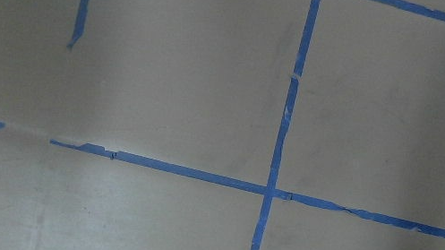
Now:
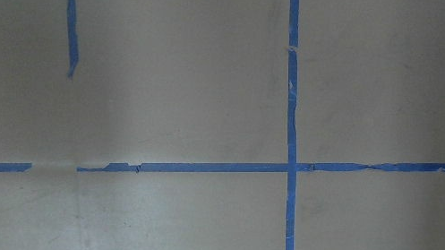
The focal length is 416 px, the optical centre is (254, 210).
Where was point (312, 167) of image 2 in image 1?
[290, 196]
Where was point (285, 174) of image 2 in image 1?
[261, 197]
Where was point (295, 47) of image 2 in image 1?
[299, 75]
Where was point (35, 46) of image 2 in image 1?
[42, 10]
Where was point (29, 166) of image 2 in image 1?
[2, 126]
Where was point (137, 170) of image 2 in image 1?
[112, 157]
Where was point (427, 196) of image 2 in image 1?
out of view
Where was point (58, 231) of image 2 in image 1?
[13, 200]
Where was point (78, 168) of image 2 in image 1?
[51, 140]
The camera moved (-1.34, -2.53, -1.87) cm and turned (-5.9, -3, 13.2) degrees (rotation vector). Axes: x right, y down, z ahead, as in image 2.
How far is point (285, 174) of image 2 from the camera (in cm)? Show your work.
Same point in image 1: (261, 197)
Lens distortion: small
Corrected for the turn = (261, 197) rotated by (5.9, 3, -13.2) degrees = (275, 150)
Shift in y = 150 − 174 = -24 px
Pixels from centre = 150 − 210 = -60 px
Depth = (focal length × move down − pixels from centre × move ahead) ÷ shift = (416 × (-2.53) − (-60) × (-1.87)) ÷ (-24) = (-1052.48 − 112.2) ÷ (-24) = -1164.68 ÷ (-24) = 48.5 cm
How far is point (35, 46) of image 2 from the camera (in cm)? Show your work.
Same point in image 1: (42, 10)
Lens distortion: small
Corrected for the turn = (42, 10) rotated by (5.9, 3, -13.2) degrees = (14, 15)
Shift in y = 15 − 46 = -31 px
Pixels from centre = 15 − 210 = -195 px
Depth = (focal length × move down − pixels from centre × move ahead) ÷ shift = (416 × (-2.53) − (-195) × (-1.87)) ÷ (-31) = (-1052.48 − 364.65) ÷ (-31) = -1417.13 ÷ (-31) = 45.7 cm
